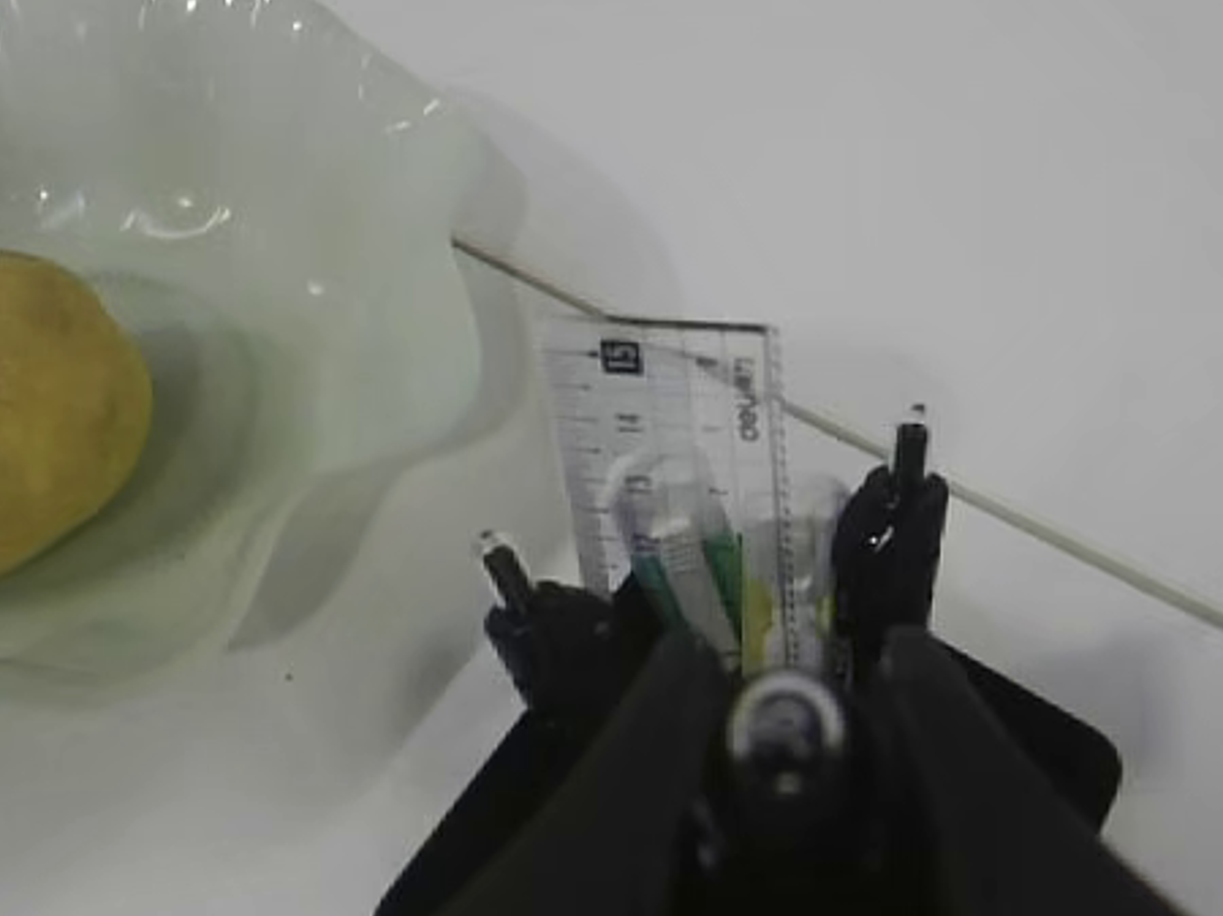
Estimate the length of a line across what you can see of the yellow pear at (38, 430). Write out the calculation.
True size ≈ 6.3 cm
Edges: (38, 259), (38, 553)
Size in the image = 553 - 259 = 294 px
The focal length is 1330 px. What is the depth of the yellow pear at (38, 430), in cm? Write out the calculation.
Distance = focal length · true size / size in the image = 1330 · 6.3 / 294 = 28.5 cm
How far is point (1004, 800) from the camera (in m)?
0.09
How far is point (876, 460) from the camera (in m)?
0.33
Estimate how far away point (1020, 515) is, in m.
0.32
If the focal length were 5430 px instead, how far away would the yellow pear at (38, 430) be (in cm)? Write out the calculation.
Distance = focal length · true size / size in the image = 5430 · 6.3 / 294 = 116.4 cm
